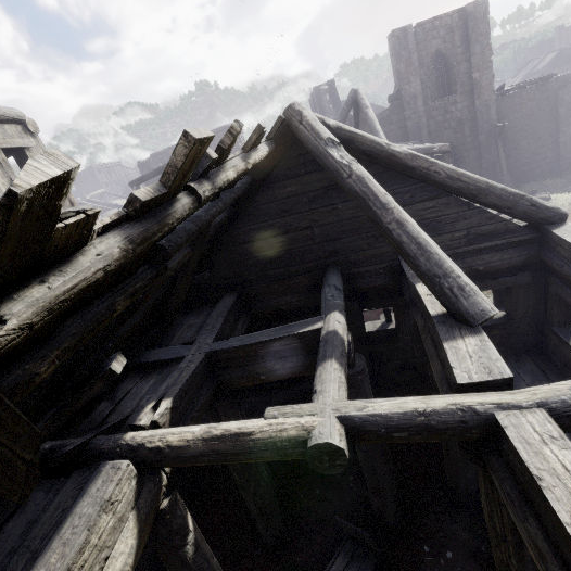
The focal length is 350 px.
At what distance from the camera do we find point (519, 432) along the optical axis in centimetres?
289

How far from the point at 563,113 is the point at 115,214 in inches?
1283

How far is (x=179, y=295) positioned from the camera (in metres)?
5.55

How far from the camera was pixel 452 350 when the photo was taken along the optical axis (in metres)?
4.04

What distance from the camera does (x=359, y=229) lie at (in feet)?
23.5

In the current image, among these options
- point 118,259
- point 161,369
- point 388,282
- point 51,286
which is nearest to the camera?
point 51,286

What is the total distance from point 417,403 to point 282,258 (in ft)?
15.7

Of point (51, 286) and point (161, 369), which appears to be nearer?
point (51, 286)

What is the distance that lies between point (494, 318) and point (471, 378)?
17.2ft

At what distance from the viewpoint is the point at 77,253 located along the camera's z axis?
1896 millimetres

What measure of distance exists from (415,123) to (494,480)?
87.3 ft

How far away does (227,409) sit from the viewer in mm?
5933

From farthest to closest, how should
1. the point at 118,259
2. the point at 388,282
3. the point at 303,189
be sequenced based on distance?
the point at 388,282 → the point at 303,189 → the point at 118,259

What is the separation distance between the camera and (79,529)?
3.01 m

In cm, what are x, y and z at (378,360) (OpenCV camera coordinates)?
(230, 188, 871)

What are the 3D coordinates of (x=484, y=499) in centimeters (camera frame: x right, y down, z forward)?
(222, 240, 392)

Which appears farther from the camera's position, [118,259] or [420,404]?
[420,404]

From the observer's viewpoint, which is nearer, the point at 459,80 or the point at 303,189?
the point at 303,189

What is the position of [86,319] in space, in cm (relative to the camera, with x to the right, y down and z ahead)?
(-156, 27, 266)

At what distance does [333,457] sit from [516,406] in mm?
1678

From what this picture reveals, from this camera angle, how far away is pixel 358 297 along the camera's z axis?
7801 millimetres

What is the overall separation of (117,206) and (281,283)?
48.5 m

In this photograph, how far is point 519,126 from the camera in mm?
25585
